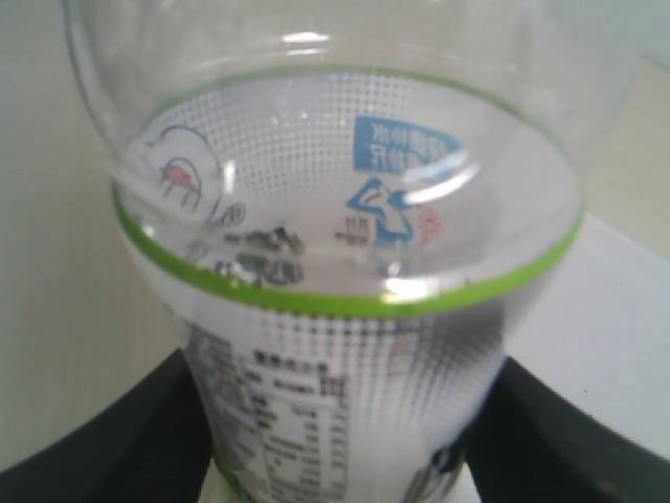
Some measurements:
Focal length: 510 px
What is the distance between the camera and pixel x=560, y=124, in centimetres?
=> about 37.9 cm
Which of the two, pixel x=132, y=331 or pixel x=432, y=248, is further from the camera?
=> pixel x=432, y=248
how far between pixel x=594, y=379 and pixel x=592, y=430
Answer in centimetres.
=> about 16.0 cm
